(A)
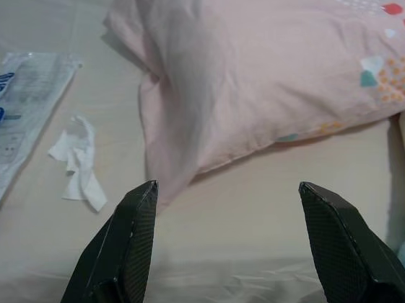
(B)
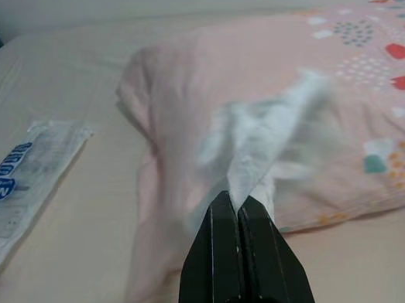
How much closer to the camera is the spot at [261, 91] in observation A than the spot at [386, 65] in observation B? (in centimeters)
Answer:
4.9cm
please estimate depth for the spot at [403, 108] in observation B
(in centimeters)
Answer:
around 32.4cm
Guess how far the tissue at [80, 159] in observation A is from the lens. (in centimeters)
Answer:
around 40.9cm
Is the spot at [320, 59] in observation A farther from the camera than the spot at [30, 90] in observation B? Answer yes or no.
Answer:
no
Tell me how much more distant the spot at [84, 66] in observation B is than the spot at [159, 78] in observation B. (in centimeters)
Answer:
around 32.9cm
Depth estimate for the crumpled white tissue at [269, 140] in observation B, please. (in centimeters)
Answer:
around 10.7cm
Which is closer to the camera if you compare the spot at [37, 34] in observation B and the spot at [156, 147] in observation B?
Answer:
the spot at [156, 147] in observation B
